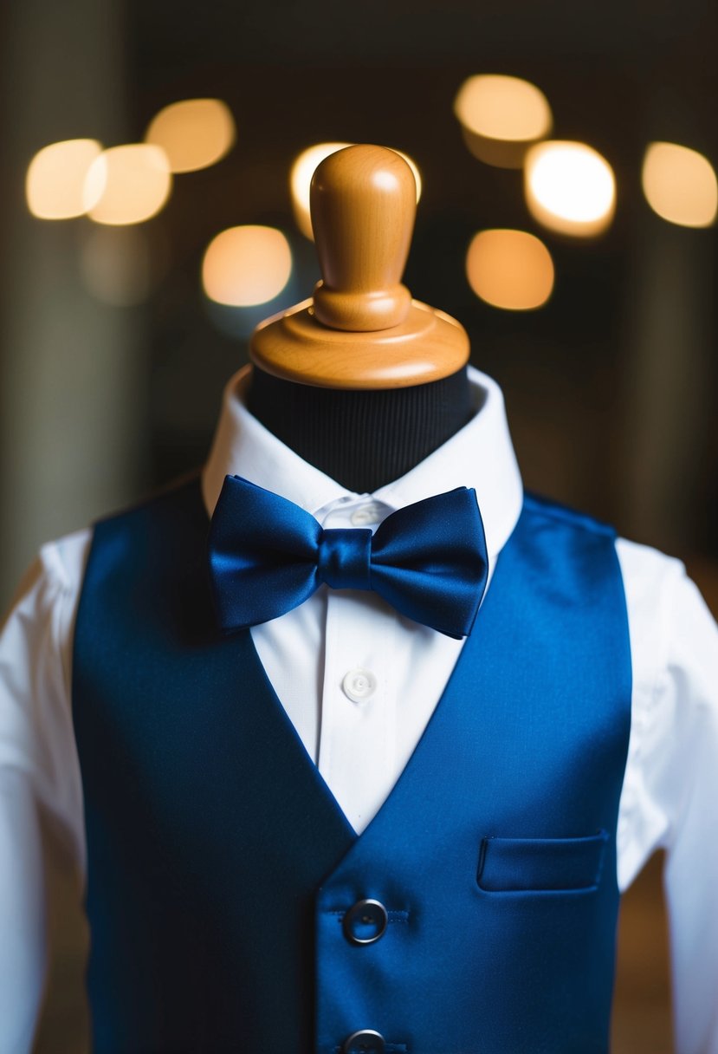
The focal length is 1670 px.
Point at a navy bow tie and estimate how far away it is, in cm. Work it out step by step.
Location: (346, 557)
Edge pixels: (210, 551), (485, 564)
Apparent span = √((485 − 210)² + (564 − 551)²) = 275 px
True span ≈ 9.5 cm
Depth = focal length × true span / apparent span = 1670 × 9.5 / 275 = 57.7 cm
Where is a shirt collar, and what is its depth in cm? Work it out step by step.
Location: (426, 479)
Edge pixels: (211, 452), (518, 470)
Apparent span = √((518 − 211)² + (470 − 452)²) = 308 px
True span ≈ 11.2 cm
Depth = focal length × true span / apparent span = 1670 × 11.2 / 308 = 60.7 cm
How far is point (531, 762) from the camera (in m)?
0.580
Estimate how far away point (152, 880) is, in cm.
59.3
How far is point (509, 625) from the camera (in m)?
0.594
